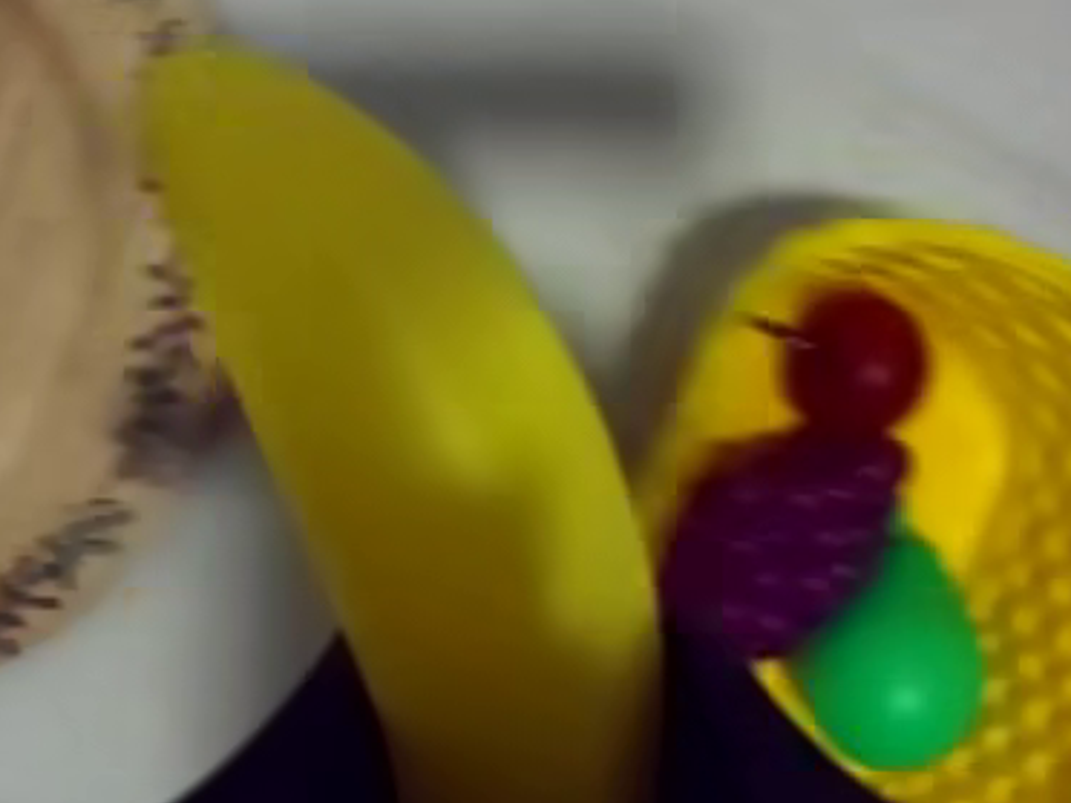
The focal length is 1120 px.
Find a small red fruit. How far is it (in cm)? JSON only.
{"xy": [856, 352], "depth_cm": 33.6}
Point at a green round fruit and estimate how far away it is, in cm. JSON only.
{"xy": [885, 672], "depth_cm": 33.4}
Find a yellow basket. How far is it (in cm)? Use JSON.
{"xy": [1066, 499], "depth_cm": 35.9}
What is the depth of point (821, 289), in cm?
34.7
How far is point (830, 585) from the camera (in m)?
0.33
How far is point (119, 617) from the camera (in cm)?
34.4
